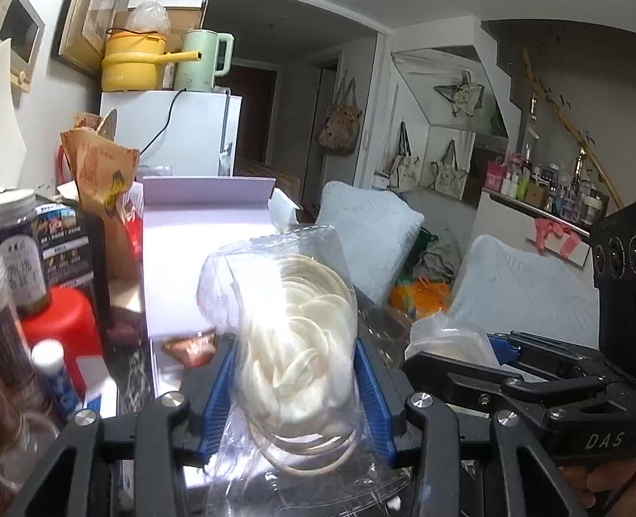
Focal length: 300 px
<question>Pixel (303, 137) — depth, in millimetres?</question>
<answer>3238 millimetres, roughly.</answer>
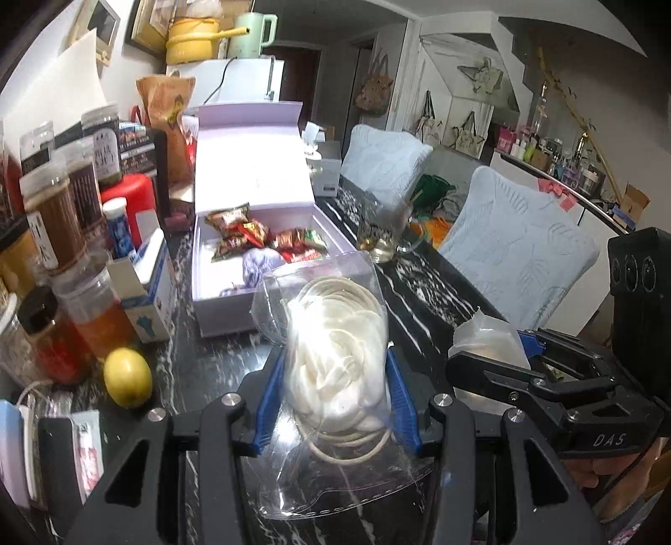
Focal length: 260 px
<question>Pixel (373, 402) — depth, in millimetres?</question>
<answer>95 millimetres, roughly.</answer>
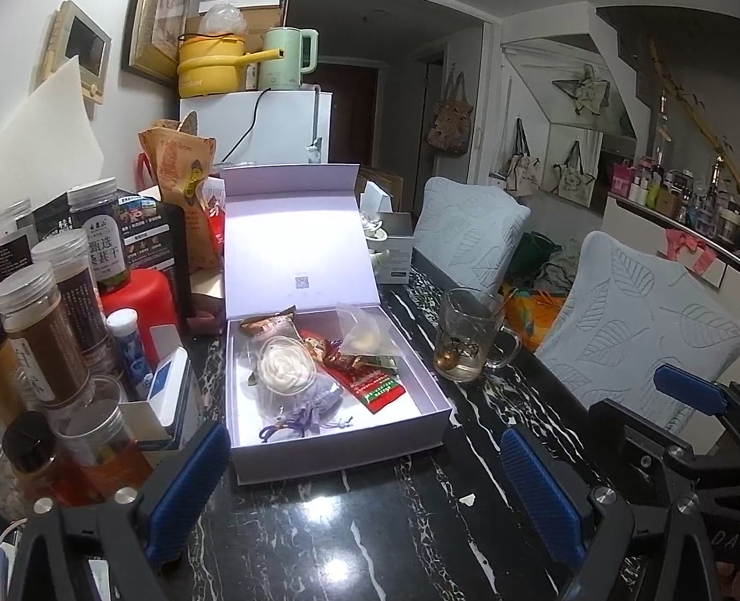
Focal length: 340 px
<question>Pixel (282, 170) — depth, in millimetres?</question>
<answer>506 millimetres, roughly.</answer>
